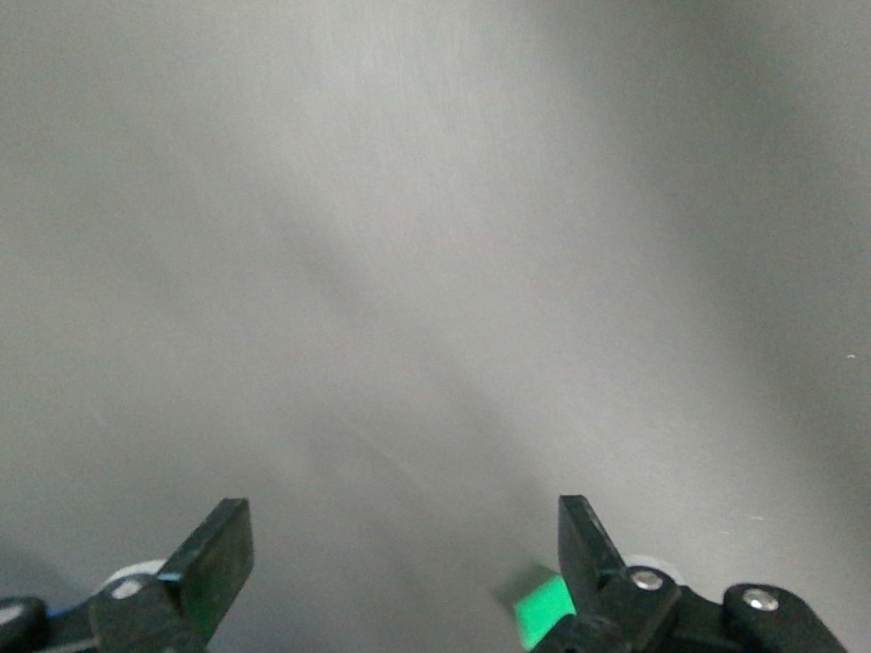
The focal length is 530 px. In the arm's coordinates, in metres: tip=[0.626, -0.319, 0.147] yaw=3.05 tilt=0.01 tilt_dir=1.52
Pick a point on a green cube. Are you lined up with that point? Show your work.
Green cube: at (538, 614)
Where the gripper would land: (422, 411)
Offset right in the picture ≈ 0.068 m
Offset up in the picture ≈ -0.129 m
Picture right, in the arm's axes = (cos(yaw), sin(yaw)) = (cos(3.05), sin(3.05)) = (-0.996, 0.091)
Picture up, in the arm's axes = (-sin(yaw), cos(yaw)) = (-0.091, -0.996)
Move = offset right × picture right + offset up × picture up = 0.068 × (-0.996, 0.091) + (-0.129) × (-0.091, -0.996) = (-0.056, 0.135) m
New position = tip + move = (0.626, -0.319) + (-0.056, 0.135) = (0.570, -0.184) m
Distance to move = √((-0.056)² + 0.135²) = 0.146 m
Lined up (within 0.02 m)? 0.146 ≥ 0.02, so no
